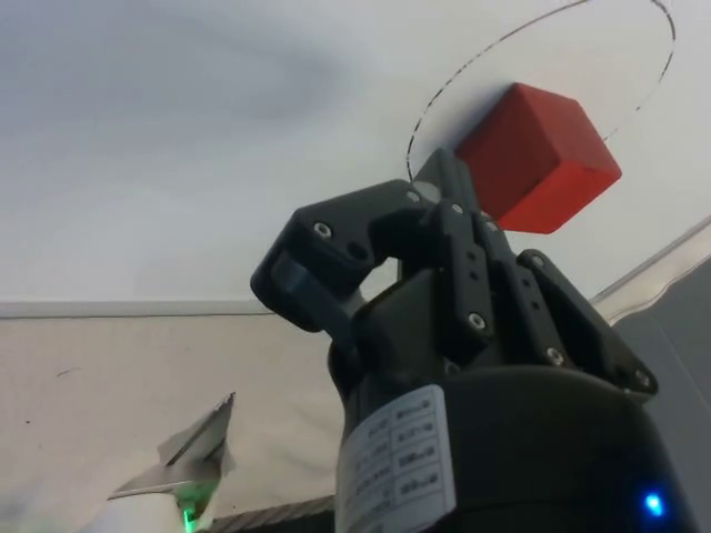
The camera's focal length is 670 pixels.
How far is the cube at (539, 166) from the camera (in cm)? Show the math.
Physical size ≈ 6.8 cm
Edge pixels: (491, 107), (577, 213)
Size in the image = √((577 − 491)² + (213 − 107)²) = 136 px
Distance = focal length × physical size ÷ size in the image = 670 × 6.8 ÷ 136 = 33.5 cm
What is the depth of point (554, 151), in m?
0.30
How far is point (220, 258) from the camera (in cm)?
38.4
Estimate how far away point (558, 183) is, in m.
0.31
